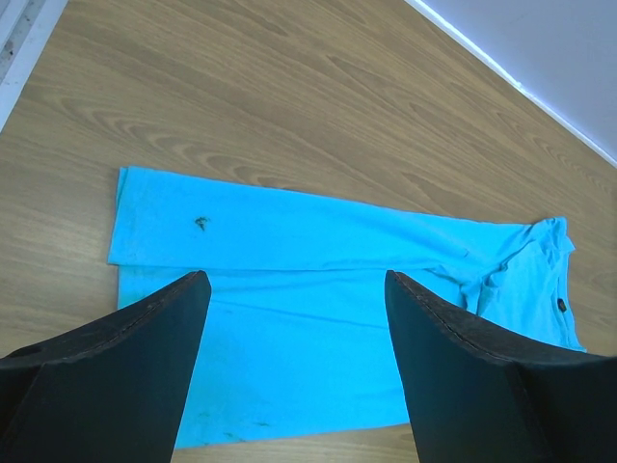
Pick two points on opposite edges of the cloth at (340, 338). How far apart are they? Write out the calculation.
Actual span ≈ 23.0 cm
Endpoints: (330, 430), (357, 203)
Apparent span = √((357 - 330)² + (430 - 203)²) = 229 px
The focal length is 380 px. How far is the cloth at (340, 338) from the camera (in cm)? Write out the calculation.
Depth = focal length · actual span / apparent span = 380 · 23.0 / 229 = 38.2 cm
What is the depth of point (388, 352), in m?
0.405
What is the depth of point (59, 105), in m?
0.289
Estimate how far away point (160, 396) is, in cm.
10.4
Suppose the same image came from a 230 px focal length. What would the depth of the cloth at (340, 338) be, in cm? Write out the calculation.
Depth = focal length · actual span / apparent span = 230 · 23.0 / 229 = 23.1 cm
